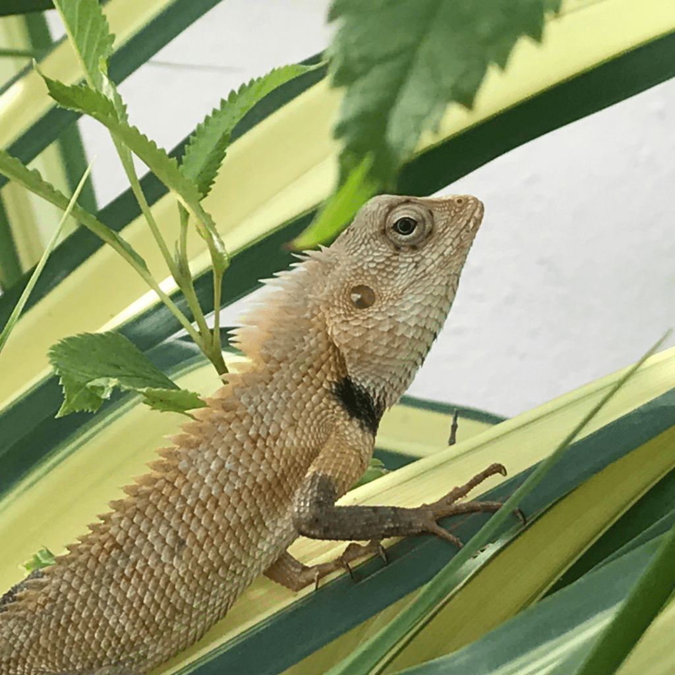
The plant stem at (163, 245) has a depth from the camera of 0.137 m.
The photo places the green serrated leaf at (142, 151) at a depth of 0.113 m.
